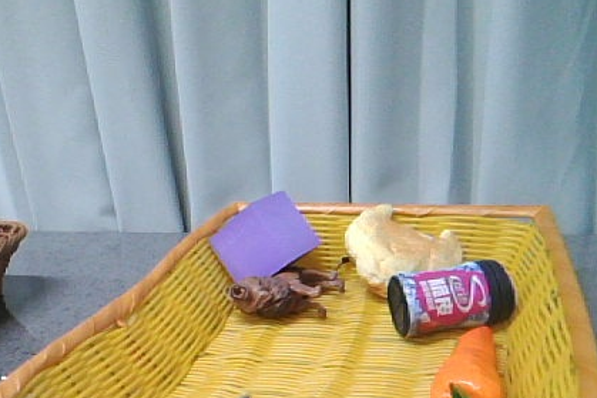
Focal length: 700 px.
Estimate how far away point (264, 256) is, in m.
0.583
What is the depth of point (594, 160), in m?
0.694
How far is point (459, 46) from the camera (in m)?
0.682
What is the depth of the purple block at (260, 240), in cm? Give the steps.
True size ≈ 7.9 cm
Edge pixels: (224, 263), (301, 214)
Size in pixels = √((301 - 224)² + (263 - 214)²) = 91 px
Depth = focal length · true size / size in pixels = 700 · 7.9 / 91 = 60.8 cm
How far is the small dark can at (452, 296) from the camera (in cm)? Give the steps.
True size ≈ 8.9 cm
Edge pixels: (389, 307), (514, 287)
Size in pixels = √((514 - 389)² + (307 - 287)²) = 127 px
Depth = focal length · true size / size in pixels = 700 · 8.9 / 127 = 49.1 cm
